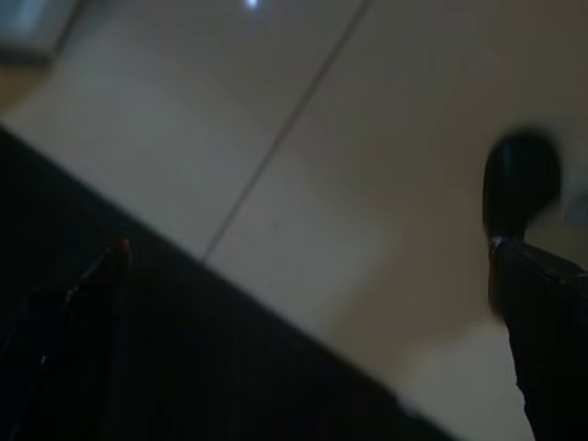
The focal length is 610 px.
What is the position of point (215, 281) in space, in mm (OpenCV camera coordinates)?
(-85, 66, 654)

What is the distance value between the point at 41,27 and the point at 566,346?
59.0 centimetres

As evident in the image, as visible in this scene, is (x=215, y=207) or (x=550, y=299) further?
(x=215, y=207)

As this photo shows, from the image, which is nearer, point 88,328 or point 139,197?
point 88,328

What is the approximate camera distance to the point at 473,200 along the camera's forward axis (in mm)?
613

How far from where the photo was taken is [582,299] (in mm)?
84

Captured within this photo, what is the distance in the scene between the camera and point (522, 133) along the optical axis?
595mm

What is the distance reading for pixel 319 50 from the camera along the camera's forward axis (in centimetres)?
61.2

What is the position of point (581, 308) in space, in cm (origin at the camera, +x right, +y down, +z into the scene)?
(3.8, 1.2, 8.2)

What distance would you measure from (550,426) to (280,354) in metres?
0.575

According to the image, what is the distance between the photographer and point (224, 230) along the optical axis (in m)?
0.653

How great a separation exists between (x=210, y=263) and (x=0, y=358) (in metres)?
0.583

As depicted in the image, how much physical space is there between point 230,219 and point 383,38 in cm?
24.5

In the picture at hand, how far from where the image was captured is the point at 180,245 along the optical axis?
2.148 ft

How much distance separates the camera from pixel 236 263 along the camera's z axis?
2.146ft

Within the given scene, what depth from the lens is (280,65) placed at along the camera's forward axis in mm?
620

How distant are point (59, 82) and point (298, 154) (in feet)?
0.885

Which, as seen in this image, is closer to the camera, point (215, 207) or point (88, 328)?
point (88, 328)

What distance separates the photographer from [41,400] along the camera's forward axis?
0.072m

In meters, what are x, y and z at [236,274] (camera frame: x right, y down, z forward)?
(-0.062, 0.058, 0.654)
